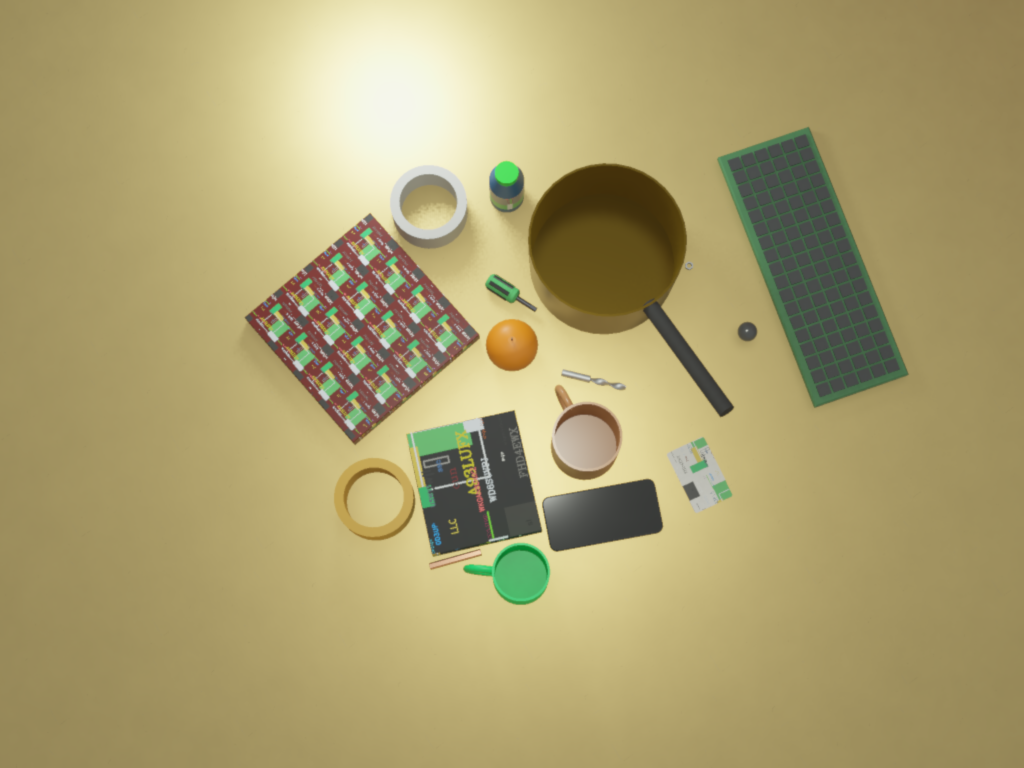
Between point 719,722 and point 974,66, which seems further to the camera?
point 974,66

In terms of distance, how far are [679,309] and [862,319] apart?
23.8cm

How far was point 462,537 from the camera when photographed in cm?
212.6

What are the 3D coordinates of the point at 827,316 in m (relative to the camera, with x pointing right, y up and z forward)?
(0.412, 0.088, 2.193)

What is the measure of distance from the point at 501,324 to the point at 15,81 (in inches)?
29.39

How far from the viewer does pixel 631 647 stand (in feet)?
6.983

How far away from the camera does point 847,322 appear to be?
219.1cm

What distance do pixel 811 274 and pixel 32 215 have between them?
40.73 inches

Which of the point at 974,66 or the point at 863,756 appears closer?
the point at 863,756

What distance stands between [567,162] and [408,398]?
384 mm

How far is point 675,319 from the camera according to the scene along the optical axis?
220.9 centimetres

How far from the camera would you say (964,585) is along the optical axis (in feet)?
7.032

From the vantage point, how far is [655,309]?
209.3 cm

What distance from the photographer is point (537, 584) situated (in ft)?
7.020

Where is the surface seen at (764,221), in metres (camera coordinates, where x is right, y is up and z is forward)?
(0.334, 0.215, 2.220)

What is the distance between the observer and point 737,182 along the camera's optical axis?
7.307ft
